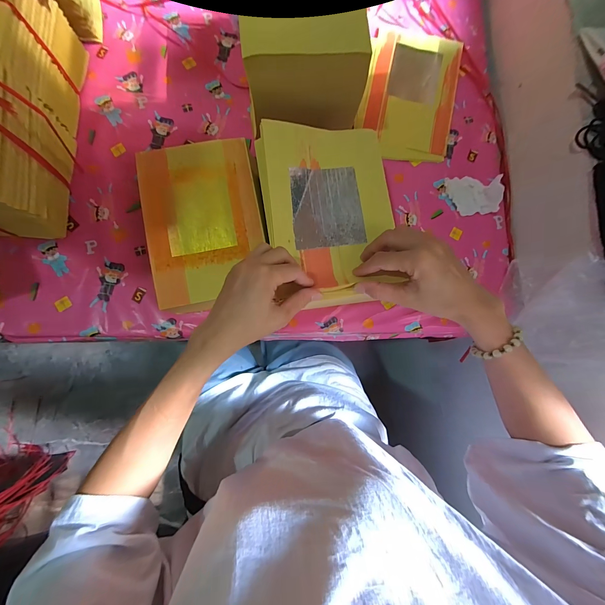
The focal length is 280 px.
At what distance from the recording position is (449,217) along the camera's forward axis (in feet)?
1.594

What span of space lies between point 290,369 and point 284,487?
12.85 inches

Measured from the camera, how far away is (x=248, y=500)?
0.242 metres

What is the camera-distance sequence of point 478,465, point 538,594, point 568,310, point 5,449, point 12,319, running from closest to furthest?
1. point 538,594
2. point 478,465
3. point 568,310
4. point 12,319
5. point 5,449

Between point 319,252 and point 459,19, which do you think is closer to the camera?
point 319,252

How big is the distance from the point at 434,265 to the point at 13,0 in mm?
588

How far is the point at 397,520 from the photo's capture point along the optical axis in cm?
20.4

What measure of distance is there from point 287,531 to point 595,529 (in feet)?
0.792

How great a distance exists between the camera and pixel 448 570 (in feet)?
0.587

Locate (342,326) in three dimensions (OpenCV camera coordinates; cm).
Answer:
(6.5, 3.9, 45.0)

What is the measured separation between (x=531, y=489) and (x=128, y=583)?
1.222ft

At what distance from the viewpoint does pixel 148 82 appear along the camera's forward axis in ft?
1.546

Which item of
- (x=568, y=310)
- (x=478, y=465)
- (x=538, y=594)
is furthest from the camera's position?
(x=568, y=310)

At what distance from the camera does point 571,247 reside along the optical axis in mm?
377

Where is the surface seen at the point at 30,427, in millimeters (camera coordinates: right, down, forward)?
(-1026, 472, 1050)

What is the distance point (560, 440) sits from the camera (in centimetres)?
28.9

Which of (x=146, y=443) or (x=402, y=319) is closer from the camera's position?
(x=146, y=443)

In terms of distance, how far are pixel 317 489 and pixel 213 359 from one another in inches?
5.89

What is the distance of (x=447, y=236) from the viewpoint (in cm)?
48.5

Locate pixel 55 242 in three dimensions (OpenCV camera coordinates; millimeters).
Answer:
(-374, -91, 422)

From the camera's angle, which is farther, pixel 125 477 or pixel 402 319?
pixel 402 319

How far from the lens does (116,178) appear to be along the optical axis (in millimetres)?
443

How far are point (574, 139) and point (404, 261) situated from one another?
0.351 metres
